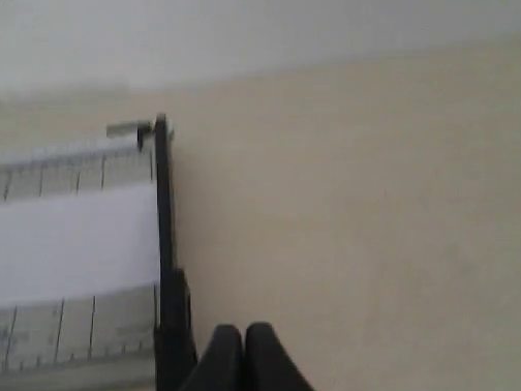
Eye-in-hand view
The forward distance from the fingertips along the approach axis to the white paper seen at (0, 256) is 246 millimeters.
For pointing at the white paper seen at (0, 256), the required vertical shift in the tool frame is down.
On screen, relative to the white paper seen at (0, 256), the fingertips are lower.
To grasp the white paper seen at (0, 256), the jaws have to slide left.
